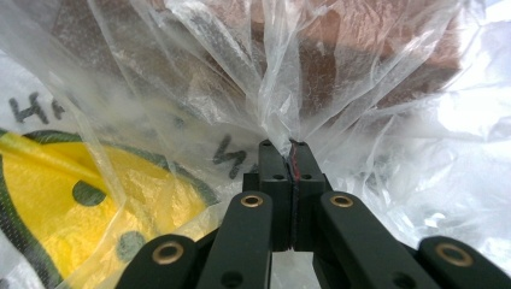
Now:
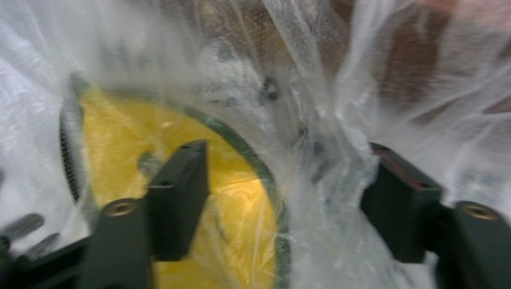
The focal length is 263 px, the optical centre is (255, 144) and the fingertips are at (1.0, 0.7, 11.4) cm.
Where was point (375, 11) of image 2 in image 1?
[283, 32]
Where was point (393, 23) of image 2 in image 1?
[298, 40]
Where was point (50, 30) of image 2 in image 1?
out of view
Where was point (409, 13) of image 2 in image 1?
[312, 30]
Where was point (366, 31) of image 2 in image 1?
[279, 49]
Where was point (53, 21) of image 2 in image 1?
out of view
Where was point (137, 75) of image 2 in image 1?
[55, 122]
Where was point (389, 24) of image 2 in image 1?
[295, 41]
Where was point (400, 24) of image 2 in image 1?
[303, 41]
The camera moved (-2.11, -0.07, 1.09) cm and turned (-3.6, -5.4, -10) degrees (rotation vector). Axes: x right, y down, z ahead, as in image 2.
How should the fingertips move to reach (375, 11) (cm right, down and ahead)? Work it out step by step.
In image 1: (283, 32)
Lens distortion: small
Corrected for the turn = (283, 32) rotated by (3.6, 5.4, 10) degrees = (331, 19)
Disparity in x = 331 − 375 = -44 px
Pixels from centre = 331 − 255 = 76 px
Depth = (focal length × move right − pixels from centre × move ahead) ÷ disparity = (263 × (-2.11) − 76 × 1.09) ÷ (-44) = (-554.93 − 82.84) ÷ (-44) = -637.77 ÷ (-44) = 14.5 cm
Right of the camera ≈ 6.7 cm
Down from the camera ≈ -7.5 cm
Offset = (right, down, depth) − fingertips = (6.7, -7.5, 14.5) − (1.0, 0.7, 11.4) = (5.7, -8.2, 3.1) cm
Would closing now pinch that exact spot? no
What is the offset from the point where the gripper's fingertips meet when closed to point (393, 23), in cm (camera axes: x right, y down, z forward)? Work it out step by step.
In image 1: (298, 40)
Lens distortion: small
Corrected for the turn = (298, 40) rotated by (3.6, 5.4, 10) degrees = (345, 30)
Disparity in x = 345 − 393 = -48 px
Pixels from centre = 345 − 255 = 90 px
Depth = (focal length × move right − pixels from centre × move ahead) ÷ disparity = (263 × (-2.11) − 90 × 1.09) ÷ (-48) = (-554.93 − 98.1) ÷ (-48) = -653.03 ÷ (-48) = 13.6 cm
Right of the camera ≈ 7.2 cm
Down from the camera ≈ -6.4 cm
Offset = (right, down, depth) − fingertips = (7.2, -6.4, 13.6) − (1.0, 0.7, 11.4) = (6.2, -7.1, 2.2) cm
Would closing now pinch that exact spot? no
